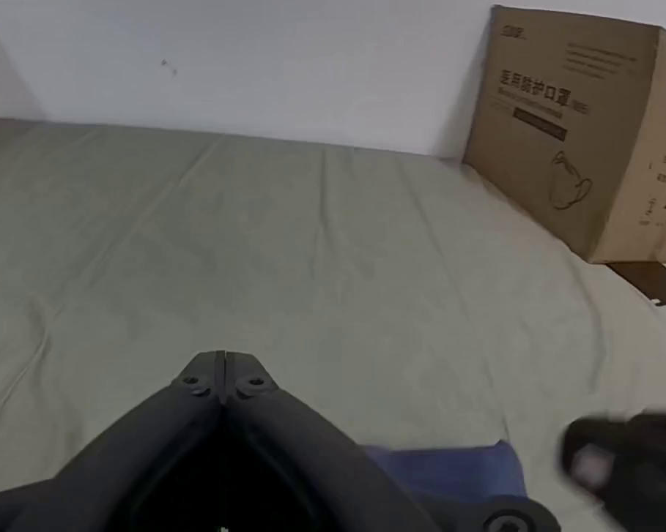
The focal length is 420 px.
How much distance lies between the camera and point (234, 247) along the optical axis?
23.10 inches

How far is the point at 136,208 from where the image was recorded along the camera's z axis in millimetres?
610

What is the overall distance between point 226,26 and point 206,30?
52mm

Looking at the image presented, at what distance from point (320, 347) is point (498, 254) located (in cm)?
44.5

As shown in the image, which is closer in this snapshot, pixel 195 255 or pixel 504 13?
pixel 195 255

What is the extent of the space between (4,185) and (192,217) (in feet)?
1.18

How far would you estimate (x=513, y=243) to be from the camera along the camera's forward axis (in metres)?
0.81

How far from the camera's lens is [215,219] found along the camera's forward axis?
0.64 metres

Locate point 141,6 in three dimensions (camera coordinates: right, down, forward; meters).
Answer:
(-0.456, -0.639, 0.808)

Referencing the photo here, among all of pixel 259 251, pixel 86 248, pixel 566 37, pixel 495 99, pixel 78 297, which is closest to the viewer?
pixel 78 297

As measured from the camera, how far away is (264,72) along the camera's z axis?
3.246 feet

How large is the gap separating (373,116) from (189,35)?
0.56 meters

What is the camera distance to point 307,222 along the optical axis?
0.70 metres

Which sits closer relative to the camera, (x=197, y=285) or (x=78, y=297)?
(x=78, y=297)

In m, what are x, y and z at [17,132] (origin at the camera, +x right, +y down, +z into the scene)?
(-0.761, -0.302, 0.770)

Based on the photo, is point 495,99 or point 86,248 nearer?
point 86,248

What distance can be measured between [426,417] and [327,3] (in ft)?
3.18

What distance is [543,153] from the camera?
0.95m

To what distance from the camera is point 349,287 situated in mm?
572

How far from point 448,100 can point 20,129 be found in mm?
1212

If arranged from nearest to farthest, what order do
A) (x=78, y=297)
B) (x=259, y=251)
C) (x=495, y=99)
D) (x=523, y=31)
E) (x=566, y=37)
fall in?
(x=78, y=297), (x=259, y=251), (x=566, y=37), (x=523, y=31), (x=495, y=99)

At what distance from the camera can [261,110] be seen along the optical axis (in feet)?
3.43

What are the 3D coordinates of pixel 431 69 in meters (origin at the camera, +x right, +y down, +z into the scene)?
(0.306, -0.542, 1.095)
